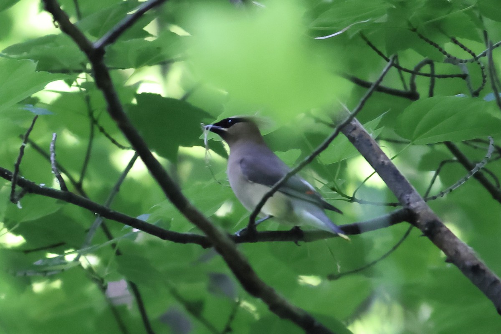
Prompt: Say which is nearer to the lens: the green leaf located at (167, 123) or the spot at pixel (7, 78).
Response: The spot at pixel (7, 78)

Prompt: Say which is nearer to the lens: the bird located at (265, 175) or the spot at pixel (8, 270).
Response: The spot at pixel (8, 270)

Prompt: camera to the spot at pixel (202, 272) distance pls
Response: 68.7 centimeters

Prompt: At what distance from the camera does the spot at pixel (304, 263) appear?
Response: 68.3 centimeters

